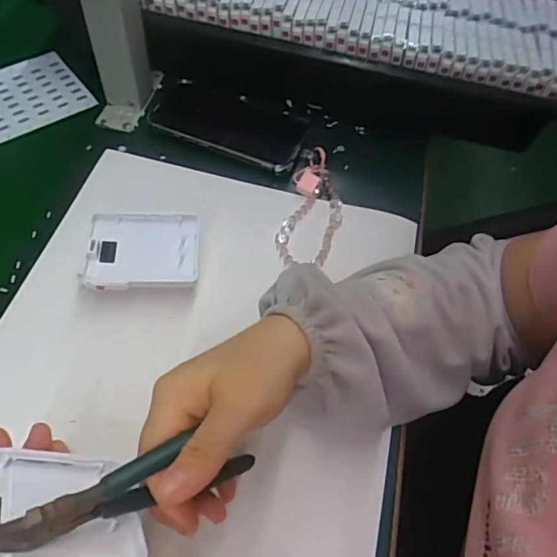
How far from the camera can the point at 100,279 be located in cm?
39.4

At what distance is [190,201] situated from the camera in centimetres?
50.2

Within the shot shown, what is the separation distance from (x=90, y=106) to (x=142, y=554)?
1.492 ft

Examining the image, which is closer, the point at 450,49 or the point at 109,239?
the point at 109,239

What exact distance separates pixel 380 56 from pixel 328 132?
3.50 inches

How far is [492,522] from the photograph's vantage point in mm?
273

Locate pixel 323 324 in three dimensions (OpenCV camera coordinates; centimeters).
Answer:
(2.6, 2.7, 30.0)

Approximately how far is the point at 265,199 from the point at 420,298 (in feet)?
0.660

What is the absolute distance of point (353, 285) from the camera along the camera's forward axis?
1.130 feet

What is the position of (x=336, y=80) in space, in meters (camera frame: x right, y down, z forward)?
(0.057, -0.195, 0.505)

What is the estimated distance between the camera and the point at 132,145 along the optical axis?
0.499 metres

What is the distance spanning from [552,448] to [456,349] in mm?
100

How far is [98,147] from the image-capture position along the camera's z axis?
502 millimetres

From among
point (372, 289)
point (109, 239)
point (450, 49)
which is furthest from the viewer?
point (450, 49)

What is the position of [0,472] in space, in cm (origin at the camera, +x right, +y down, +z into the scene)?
(-14.6, 10.1, 27.0)

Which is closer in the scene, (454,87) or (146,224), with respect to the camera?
(146,224)

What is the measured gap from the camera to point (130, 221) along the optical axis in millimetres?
427

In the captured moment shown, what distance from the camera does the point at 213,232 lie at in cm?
50.8

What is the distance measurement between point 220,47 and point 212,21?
0.082ft

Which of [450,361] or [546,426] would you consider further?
[450,361]

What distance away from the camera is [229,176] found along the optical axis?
491 millimetres

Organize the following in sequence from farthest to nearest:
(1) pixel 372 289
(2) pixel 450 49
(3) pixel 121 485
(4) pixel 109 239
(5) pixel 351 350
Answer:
(2) pixel 450 49, (4) pixel 109 239, (1) pixel 372 289, (5) pixel 351 350, (3) pixel 121 485

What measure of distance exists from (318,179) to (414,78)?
0.437 feet
